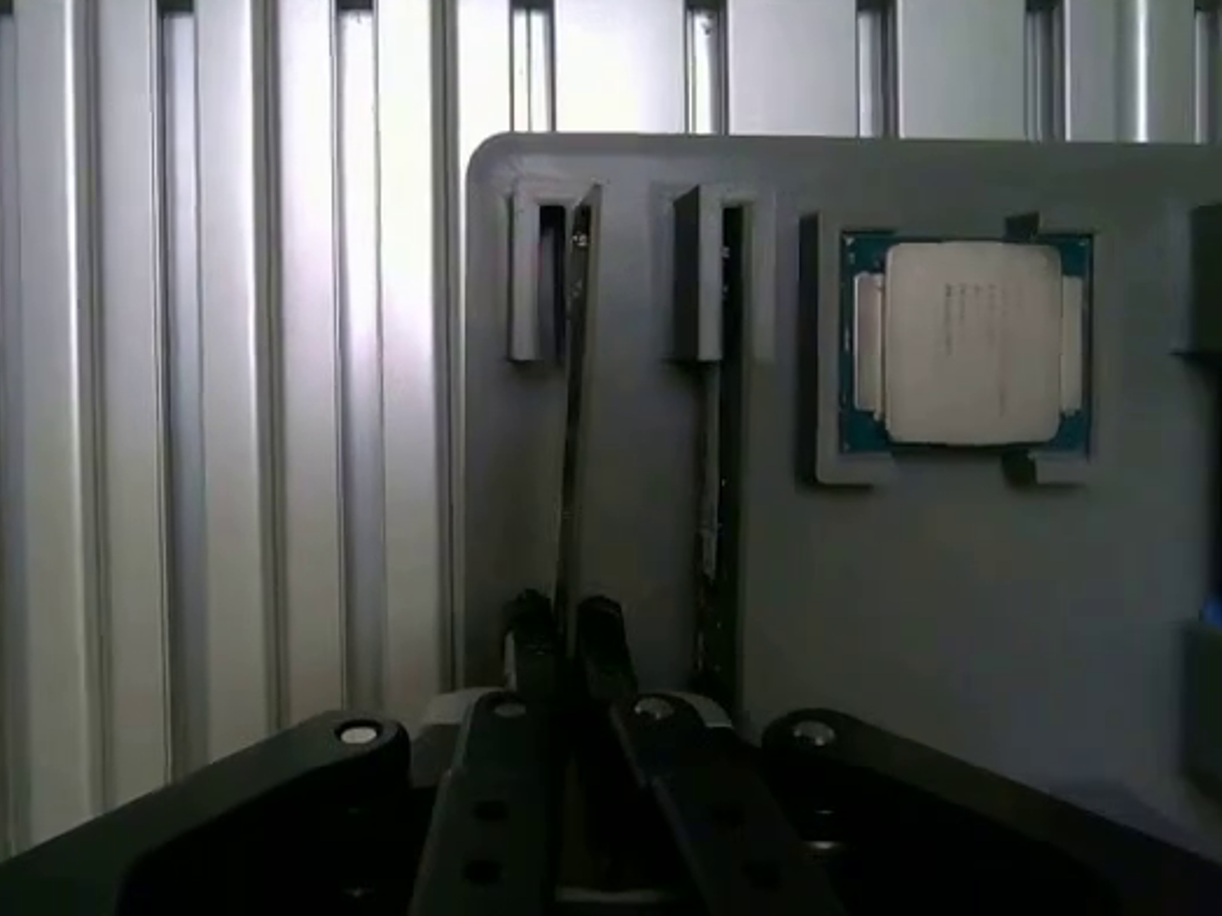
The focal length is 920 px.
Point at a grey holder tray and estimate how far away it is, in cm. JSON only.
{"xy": [910, 613], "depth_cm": 20.4}
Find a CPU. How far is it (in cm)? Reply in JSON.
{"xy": [963, 344], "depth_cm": 19.1}
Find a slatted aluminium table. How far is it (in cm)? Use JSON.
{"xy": [92, 379], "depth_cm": 20.6}
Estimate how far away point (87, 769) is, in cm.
20.4
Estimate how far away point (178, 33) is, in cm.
20.8
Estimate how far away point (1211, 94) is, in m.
0.21
